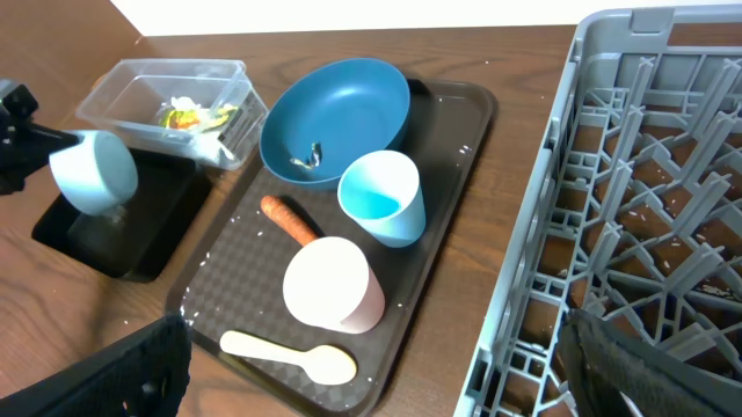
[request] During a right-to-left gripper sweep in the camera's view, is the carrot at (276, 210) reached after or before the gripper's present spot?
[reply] after
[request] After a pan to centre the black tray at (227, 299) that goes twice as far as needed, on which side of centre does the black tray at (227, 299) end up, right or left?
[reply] right
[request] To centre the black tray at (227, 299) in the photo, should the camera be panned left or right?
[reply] left
